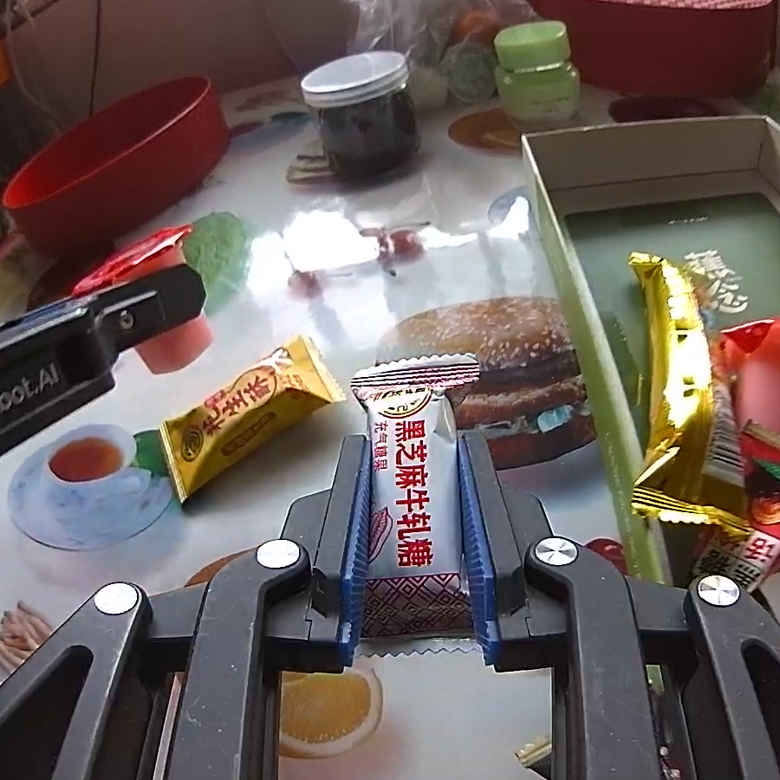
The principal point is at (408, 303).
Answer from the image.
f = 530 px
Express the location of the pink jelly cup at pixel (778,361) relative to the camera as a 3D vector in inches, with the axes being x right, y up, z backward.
(4.5, -0.6, -5.3)
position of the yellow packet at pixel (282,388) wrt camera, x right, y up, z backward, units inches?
(-1.9, -1.1, -7.6)
